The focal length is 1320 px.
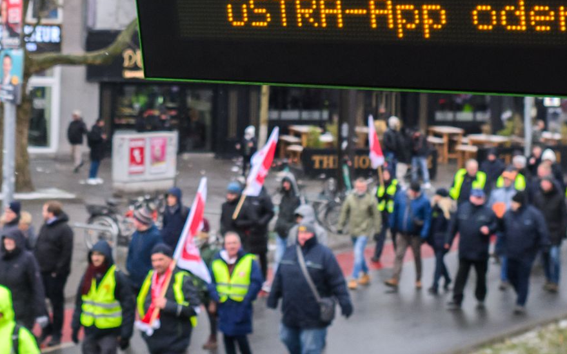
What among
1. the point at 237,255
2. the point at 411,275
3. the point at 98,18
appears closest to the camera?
the point at 237,255

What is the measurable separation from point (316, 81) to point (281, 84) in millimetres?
151

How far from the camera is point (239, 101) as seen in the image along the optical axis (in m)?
42.3

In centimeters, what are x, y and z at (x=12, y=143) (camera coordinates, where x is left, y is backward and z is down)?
(452, -2188, -56)

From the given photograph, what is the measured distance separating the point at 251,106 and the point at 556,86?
37635mm

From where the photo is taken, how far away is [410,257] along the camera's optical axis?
2277cm

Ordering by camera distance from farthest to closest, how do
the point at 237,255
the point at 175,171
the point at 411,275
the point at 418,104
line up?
1. the point at 418,104
2. the point at 175,171
3. the point at 411,275
4. the point at 237,255

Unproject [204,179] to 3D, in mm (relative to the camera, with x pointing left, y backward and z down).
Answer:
(932, -15577, 31)

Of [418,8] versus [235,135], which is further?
[235,135]

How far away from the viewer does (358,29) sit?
5.25 meters

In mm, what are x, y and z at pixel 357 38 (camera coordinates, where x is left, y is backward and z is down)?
(-296, -5266, -553)

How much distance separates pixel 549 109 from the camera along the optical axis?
44.5 m

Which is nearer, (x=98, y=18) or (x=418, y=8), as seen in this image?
(x=418, y=8)

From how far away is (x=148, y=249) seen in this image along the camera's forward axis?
15211 millimetres

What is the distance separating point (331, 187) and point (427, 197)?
7722mm

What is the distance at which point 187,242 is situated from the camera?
42.9 ft

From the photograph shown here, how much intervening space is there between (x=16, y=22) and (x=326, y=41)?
1577 centimetres

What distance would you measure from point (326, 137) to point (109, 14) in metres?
8.63

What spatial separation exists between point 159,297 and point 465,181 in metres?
8.88

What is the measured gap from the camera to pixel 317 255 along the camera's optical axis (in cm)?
1320

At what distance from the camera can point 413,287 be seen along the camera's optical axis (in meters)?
19.6

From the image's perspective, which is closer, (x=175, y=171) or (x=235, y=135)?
(x=175, y=171)

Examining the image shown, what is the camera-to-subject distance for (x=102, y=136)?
107ft
